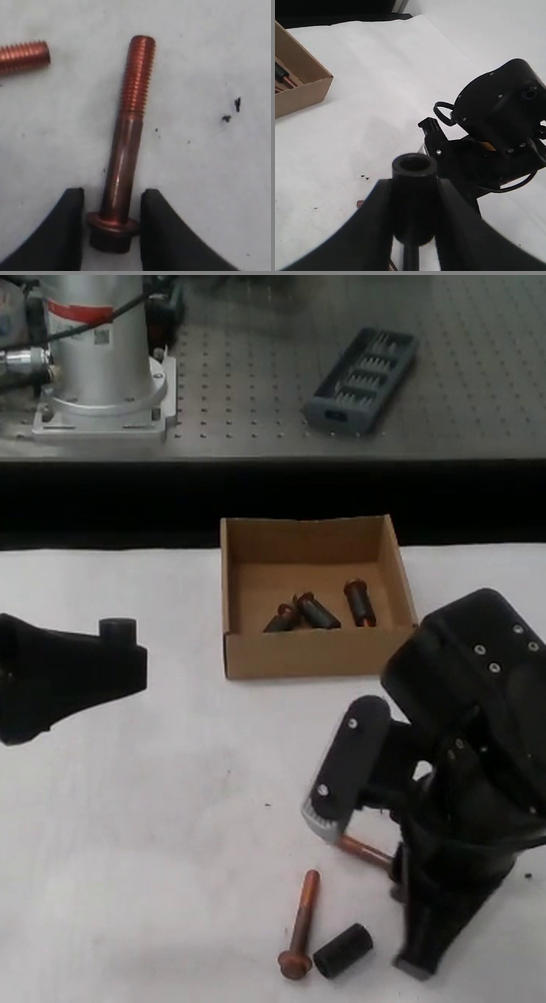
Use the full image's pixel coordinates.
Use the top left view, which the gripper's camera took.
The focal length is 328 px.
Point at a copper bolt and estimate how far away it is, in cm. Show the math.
Location: (122, 158)
Edges: (110, 251), (129, 44)
Span in the image = √((129 - 110)² + (251 - 44)²) = 208 px
Actual span ≈ 6.7 cm
Depth = focal length · actual span / span in the image = 328 · 6.7 / 208 = 10.6 cm
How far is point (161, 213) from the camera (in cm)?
9.6
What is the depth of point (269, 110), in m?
0.121
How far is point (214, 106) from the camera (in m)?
0.117
